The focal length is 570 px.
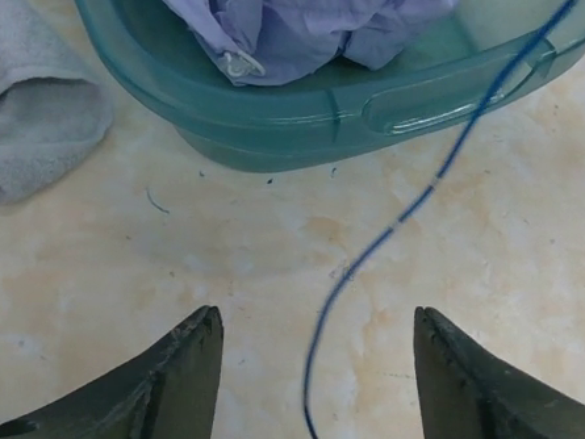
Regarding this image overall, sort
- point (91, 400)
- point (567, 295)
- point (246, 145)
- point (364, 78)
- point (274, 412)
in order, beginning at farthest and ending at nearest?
1. point (364, 78)
2. point (567, 295)
3. point (274, 412)
4. point (246, 145)
5. point (91, 400)

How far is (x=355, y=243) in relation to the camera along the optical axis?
284 mm

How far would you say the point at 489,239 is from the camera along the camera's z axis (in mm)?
289

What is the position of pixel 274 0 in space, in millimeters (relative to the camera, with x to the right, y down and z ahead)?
(-8, -102, 271)

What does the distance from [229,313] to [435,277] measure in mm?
102

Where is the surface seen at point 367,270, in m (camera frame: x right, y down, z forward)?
(0.037, 0.025, 0.278)

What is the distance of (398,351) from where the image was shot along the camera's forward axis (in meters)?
0.26

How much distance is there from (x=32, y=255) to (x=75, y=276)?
24 millimetres

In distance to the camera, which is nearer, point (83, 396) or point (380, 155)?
point (83, 396)

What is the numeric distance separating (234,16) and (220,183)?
8.5 centimetres

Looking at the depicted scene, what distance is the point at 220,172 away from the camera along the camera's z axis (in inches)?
11.78

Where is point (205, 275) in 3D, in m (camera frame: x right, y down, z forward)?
(-0.041, 0.027, 0.272)

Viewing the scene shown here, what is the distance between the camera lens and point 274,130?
21.2 centimetres

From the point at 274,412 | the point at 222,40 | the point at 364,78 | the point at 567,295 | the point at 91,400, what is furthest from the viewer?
the point at 364,78

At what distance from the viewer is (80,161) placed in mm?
297

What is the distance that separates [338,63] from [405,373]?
179mm

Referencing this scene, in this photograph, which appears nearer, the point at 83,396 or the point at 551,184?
the point at 83,396

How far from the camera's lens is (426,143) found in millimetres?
315

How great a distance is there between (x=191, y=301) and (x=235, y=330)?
25 mm

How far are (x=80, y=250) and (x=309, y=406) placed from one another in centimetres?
13.1

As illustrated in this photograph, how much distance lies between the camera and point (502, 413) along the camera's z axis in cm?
8.0

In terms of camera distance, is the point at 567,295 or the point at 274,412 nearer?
the point at 274,412

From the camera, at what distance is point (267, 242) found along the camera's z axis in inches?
11.09
